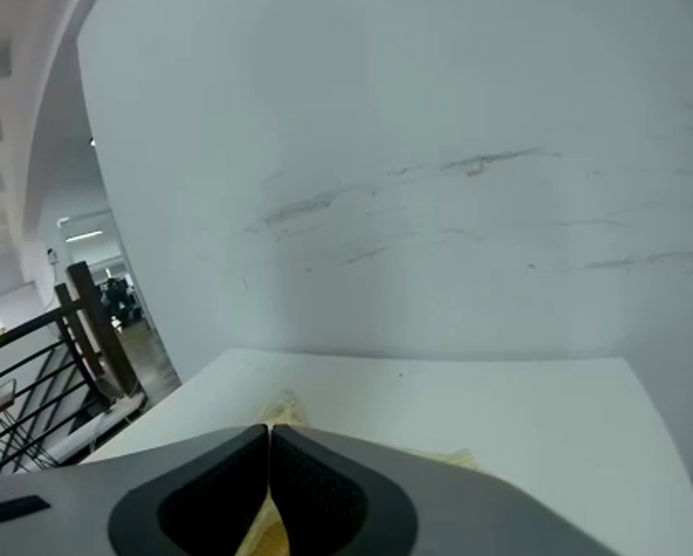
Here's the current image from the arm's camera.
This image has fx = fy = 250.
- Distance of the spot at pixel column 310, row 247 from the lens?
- 44.3cm
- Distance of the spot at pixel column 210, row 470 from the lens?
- 5.7cm
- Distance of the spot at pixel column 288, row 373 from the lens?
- 45.4cm
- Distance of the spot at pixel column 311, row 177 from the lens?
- 40.2cm
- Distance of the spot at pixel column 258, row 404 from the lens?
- 37.5cm
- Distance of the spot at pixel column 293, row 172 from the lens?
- 40.9cm
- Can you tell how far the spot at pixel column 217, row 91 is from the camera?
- 38.9cm
